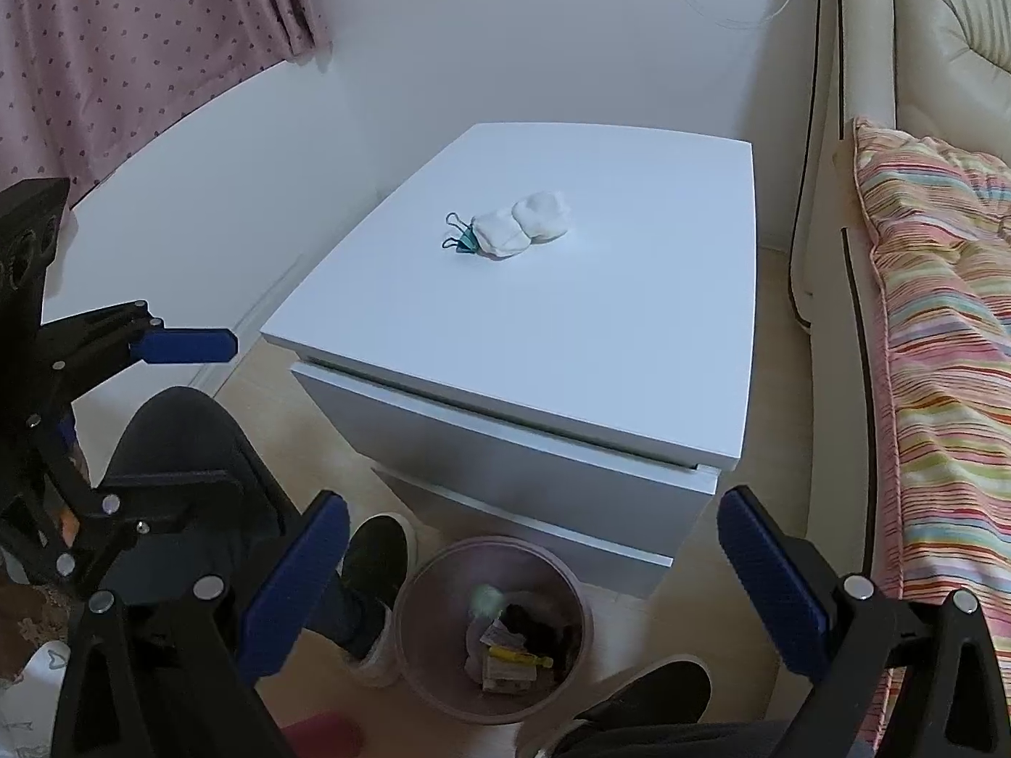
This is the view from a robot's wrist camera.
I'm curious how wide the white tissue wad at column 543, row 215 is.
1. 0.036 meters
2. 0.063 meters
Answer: 1.
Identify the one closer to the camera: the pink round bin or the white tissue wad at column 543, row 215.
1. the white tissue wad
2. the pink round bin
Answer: 1.
